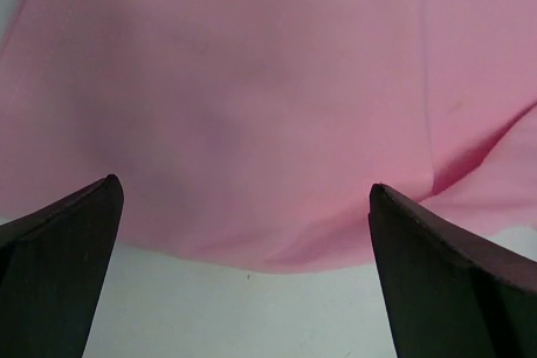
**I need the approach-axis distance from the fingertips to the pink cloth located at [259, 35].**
~11.5cm

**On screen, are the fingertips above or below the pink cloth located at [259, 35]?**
below

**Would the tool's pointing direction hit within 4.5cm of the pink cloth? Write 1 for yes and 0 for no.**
1

